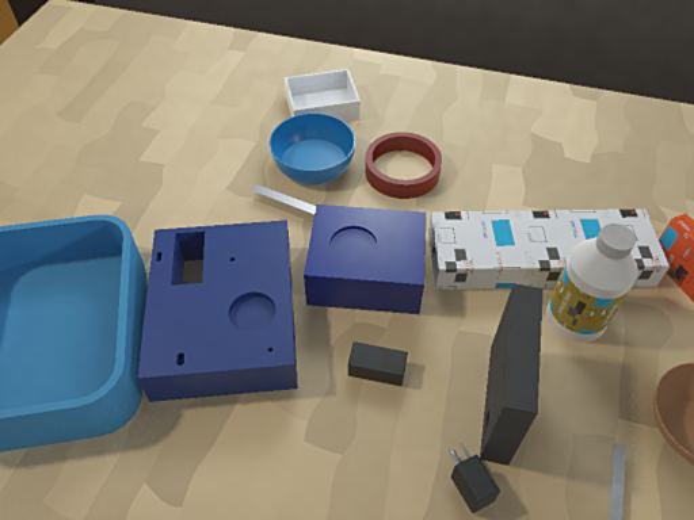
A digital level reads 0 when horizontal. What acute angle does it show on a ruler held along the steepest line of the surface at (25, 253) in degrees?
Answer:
90 deg
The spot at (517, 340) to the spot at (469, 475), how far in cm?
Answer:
12 centimeters
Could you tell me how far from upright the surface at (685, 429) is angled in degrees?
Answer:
90 deg
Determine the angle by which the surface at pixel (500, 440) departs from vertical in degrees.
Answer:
0 deg
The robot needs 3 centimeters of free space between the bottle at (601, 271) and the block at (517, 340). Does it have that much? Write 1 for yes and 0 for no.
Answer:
1
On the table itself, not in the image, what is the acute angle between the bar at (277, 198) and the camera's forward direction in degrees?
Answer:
64 deg
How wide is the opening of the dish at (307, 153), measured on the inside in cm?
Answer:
10 centimeters
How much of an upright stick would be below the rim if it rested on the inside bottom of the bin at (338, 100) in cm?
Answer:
3 centimeters
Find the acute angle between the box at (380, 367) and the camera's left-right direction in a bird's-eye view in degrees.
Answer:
13 deg
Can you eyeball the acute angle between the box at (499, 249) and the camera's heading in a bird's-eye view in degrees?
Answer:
89 deg
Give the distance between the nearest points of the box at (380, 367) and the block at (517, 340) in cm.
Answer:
8 centimeters
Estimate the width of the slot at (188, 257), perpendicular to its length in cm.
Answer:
3 centimeters
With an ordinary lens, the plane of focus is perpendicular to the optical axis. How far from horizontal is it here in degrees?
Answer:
38 deg
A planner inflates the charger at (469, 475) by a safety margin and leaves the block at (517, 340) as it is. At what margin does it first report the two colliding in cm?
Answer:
1 centimeter
